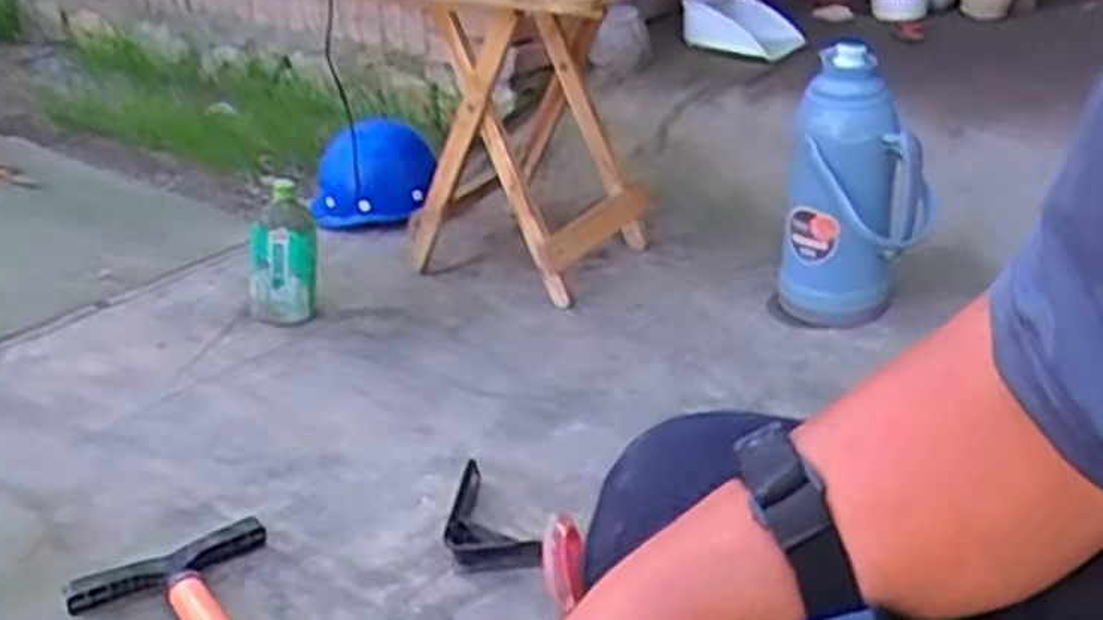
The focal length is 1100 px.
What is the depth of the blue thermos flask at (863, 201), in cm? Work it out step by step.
Opposite edges: (862, 42), (831, 328)
True size ~ 39.7 cm
Apparent size = sqrt((862 - 831)**2 + (328 - 42)**2) = 288 px
Depth = focal length * true size / apparent size = 1100 * 39.7 / 288 = 151.6 cm
